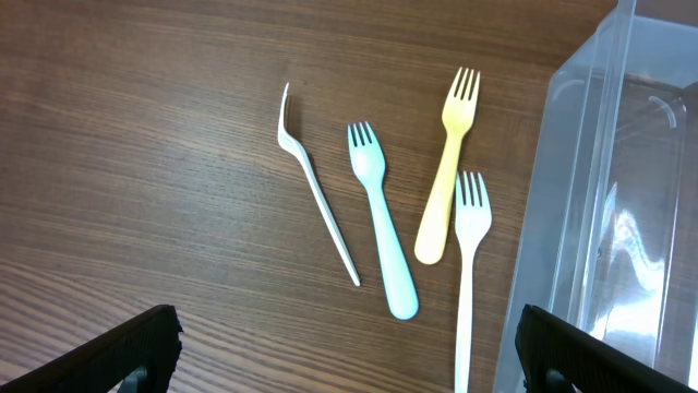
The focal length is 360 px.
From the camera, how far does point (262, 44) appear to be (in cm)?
30.5

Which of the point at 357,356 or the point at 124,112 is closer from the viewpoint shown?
the point at 357,356

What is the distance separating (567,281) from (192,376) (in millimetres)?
262

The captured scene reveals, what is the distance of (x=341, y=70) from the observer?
0.300 metres

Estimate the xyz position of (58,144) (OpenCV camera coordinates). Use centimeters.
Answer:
(-24.4, -4.5, 29.2)

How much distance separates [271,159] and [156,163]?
0.095 meters

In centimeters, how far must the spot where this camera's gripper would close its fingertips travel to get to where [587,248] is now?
15.6

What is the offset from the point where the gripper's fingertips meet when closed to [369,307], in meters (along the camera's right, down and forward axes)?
(0.016, 0.049, 0.172)

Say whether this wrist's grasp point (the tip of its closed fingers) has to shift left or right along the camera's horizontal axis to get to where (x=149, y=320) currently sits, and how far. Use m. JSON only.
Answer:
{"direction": "left", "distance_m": 0.046}

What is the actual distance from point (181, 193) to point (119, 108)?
0.310 ft

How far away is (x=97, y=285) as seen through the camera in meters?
0.273

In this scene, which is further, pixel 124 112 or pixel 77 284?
pixel 124 112

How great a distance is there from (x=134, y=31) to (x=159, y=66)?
43 millimetres

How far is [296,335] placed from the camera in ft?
0.870

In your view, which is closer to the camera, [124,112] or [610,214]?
[610,214]

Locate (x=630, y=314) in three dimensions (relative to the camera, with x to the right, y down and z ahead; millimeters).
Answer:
(211, 88, 263)

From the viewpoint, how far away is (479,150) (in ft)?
0.940

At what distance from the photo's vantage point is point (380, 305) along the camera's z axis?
0.268m

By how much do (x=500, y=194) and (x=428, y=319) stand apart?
0.112 metres

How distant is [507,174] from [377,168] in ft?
0.345

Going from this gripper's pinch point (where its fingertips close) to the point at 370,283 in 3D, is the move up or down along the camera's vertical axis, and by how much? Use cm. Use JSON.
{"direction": "down", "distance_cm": 3.1}

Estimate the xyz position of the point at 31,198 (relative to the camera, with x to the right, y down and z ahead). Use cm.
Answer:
(-26.0, 0.0, 28.5)

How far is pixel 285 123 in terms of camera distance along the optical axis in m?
0.292

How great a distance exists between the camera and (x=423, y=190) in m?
0.282

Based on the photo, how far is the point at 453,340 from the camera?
26.3 cm
